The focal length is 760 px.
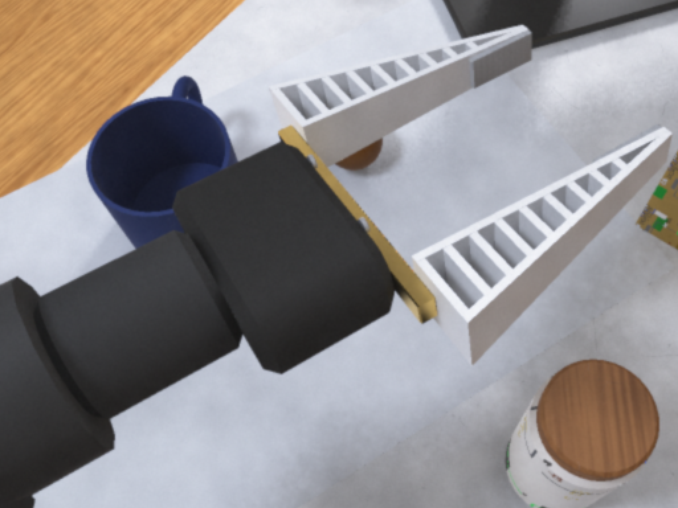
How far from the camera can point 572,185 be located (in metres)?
0.223

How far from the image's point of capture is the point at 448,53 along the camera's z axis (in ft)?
0.901

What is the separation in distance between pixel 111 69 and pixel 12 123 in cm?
22.1

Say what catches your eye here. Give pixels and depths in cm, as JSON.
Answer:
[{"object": "jar", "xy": [581, 437], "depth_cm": 34.0}, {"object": "mug", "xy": [155, 159], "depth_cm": 54.9}]

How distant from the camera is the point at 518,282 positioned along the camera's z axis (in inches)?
8.10

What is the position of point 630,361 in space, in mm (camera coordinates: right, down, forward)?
(189, 70, 478)

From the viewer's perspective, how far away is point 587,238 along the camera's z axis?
226 millimetres

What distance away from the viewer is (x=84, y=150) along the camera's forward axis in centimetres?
58.2

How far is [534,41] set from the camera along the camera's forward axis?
1.920 feet

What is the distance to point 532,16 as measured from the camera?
1.953ft

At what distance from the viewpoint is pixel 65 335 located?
0.683ft

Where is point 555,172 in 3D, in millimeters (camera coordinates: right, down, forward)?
(158, -60, 543)
